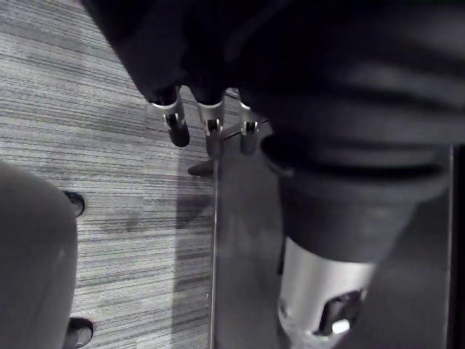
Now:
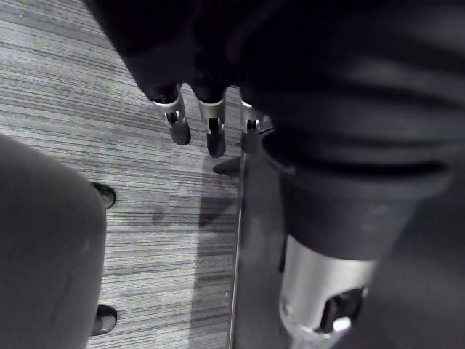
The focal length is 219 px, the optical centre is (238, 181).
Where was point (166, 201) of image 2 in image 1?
[140, 206]
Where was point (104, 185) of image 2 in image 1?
[71, 193]
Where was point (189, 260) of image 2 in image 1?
[168, 265]
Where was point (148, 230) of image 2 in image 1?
[122, 237]
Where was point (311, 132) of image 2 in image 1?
on the gripper
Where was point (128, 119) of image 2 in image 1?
[96, 123]
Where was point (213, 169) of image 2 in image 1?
[189, 171]
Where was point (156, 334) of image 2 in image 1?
[136, 342]
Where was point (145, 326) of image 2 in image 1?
[124, 335]
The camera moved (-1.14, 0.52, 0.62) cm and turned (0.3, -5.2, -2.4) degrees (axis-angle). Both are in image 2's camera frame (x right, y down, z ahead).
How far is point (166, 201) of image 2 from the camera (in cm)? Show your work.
Same point in image 1: (140, 206)
Lens distortion: small
Without the rotation = (140, 206) rotated by (-0.3, 5.2, 2.4) degrees = (162, 203)
Shift in x = 162 − 166 = -4 px, too small to triangulate
Depth ≈ 58.0 cm
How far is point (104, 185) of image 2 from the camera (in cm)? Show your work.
Same point in image 1: (71, 193)
Lens distortion: small
Without the rotation = (71, 193) rotated by (-0.3, 5.2, 2.4) degrees = (100, 187)
Shift in x = 100 − 104 = -4 px, too small to triangulate
Depth ≈ 52.4 cm
